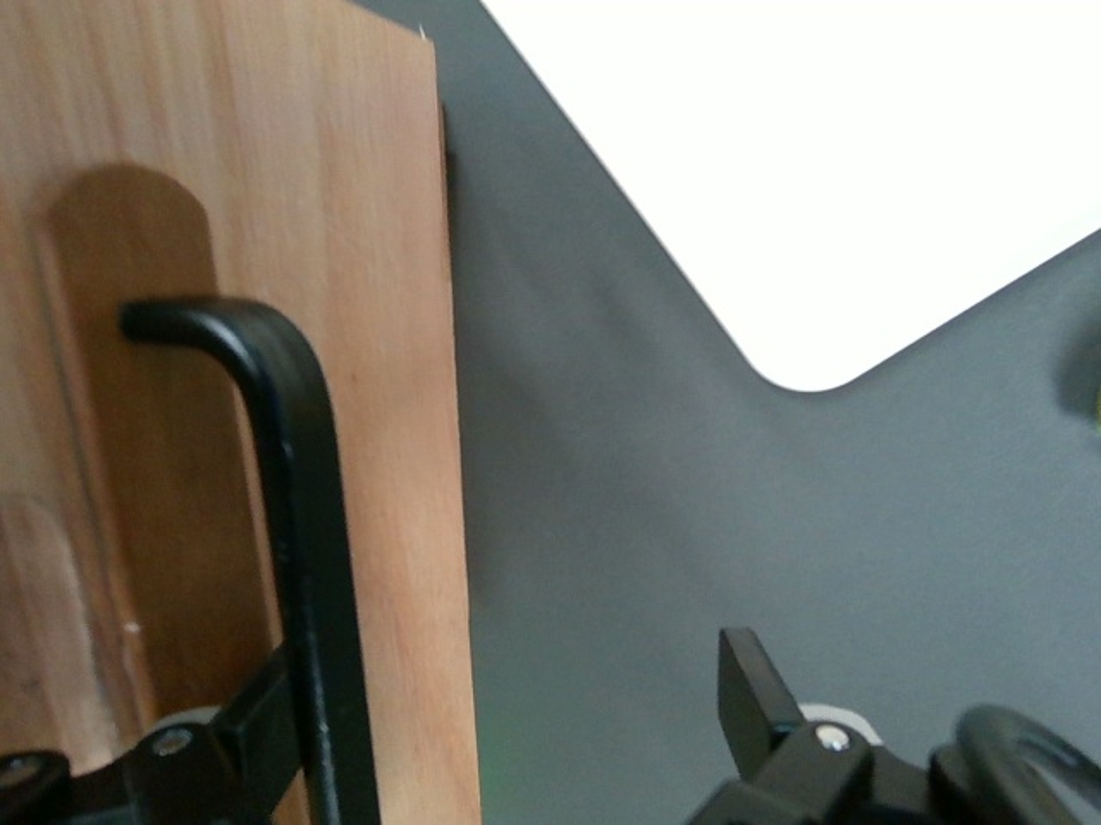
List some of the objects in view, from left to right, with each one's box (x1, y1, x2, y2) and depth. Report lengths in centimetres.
wooden cabinet: [0, 0, 480, 825]; 14.1 cm
white board: [483, 0, 1101, 390]; 30.6 cm

